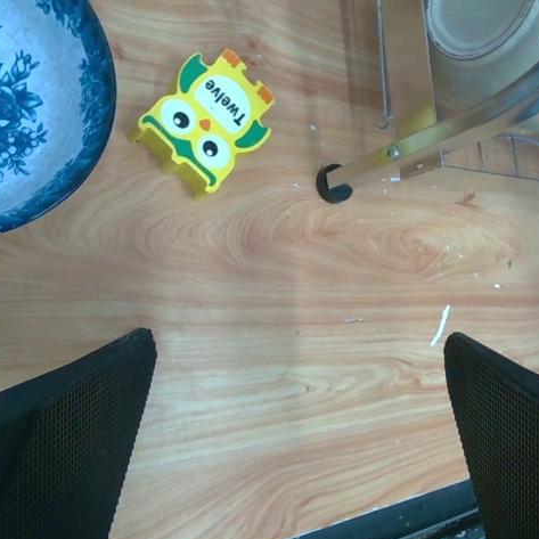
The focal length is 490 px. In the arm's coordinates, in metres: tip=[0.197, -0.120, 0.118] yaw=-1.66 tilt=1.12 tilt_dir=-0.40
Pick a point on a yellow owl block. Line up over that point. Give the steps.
Yellow owl block: at (201, 128)
Where the gripper would land: (177, 343)
Gap right in the picture: about -0.002 m
Gap up in the picture: about 0.104 m
Picture right, in the arm's axes = (cos(yaw), sin(yaw)) = (cos(-1.66), sin(-1.66)) = (-0.089, -0.996)
Picture up, in the arm's axes = (-sin(yaw), cos(yaw)) = (0.996, -0.089)
Move = gap right * picture right + gap up * picture up = -0.002 * (-0.089, -0.996) + 0.104 * (0.996, -0.089) = (0.104, -0.007) m
Goal = tip + move = (0.197, -0.120) + (0.104, -0.007) = (0.301, -0.127) m
Length of the move = sqrt(0.104^2 + (-0.007)^2) = 0.104 m
Already lined up (within 0.02 m)? 0.104 >= 0.02, so no
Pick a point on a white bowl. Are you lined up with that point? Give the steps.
White bowl: at (493, 34)
Where the gripper would land: (177, 343)
Gap right in the picture: about 0.105 m
Gap up in the picture: about 0.145 m
Picture right, in the arm's axes = (cos(yaw), sin(yaw)) = (cos(-1.66), sin(-1.66)) = (-0.089, -0.996)
Picture up, in the arm's axes = (-sin(yaw), cos(yaw)) = (0.996, -0.089)
Move = gap right * picture right + gap up * picture up = 0.105 * (-0.089, -0.996) + 0.145 * (0.996, -0.089) = (0.135, -0.117) m
Goal = tip + move = (0.197, -0.120) + (0.135, -0.117) = (0.332, -0.237) m
Length of the move = sqrt(0.135^2 + (-0.117)^2) = 0.179 m
Lined up (within 0.02 m)? 0.179 >= 0.02, so no
